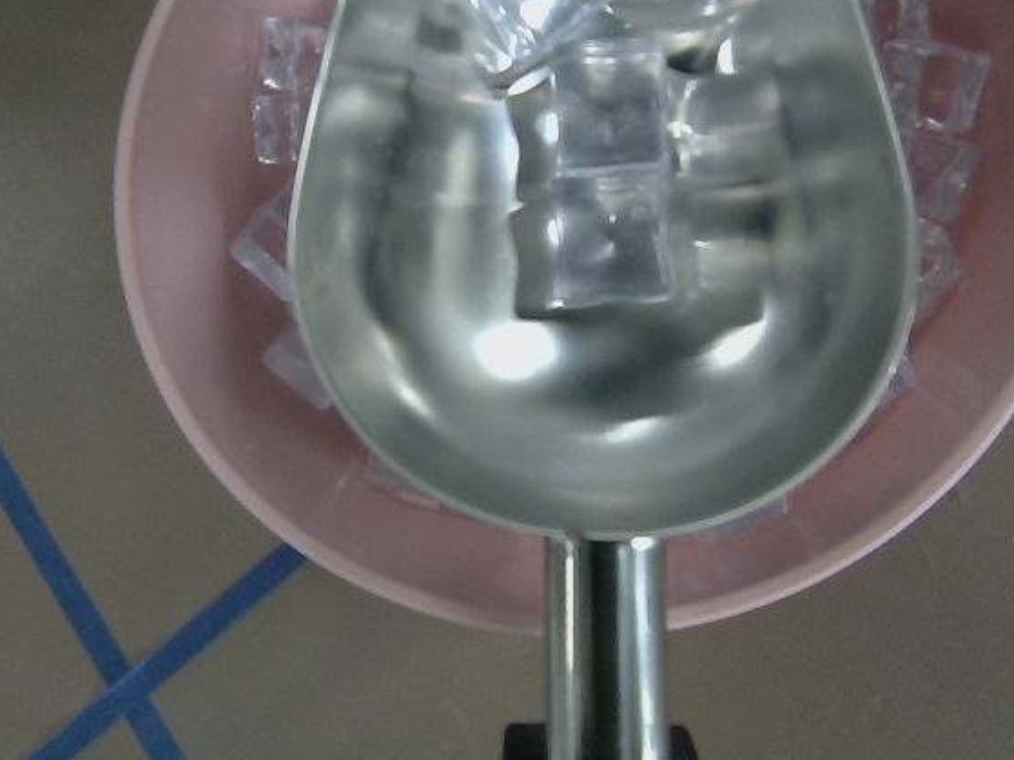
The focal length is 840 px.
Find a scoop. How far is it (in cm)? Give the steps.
Pixel: (610, 428)
Edge pixels: (300, 324), (907, 324)
Apparent span = 907 − 300 = 607 px
True span ≈ 9.5 cm
Depth = focal length × true span / apparent span = 840 × 9.5 / 607 = 13.1 cm
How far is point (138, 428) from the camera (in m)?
0.28
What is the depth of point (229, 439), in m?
0.18
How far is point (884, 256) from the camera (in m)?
0.14
